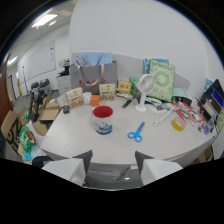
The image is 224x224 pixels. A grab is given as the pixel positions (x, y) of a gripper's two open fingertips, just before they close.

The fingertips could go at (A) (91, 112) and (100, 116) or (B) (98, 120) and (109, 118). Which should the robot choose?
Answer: A

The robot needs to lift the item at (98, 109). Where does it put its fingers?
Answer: [[92, 118], [114, 116]]

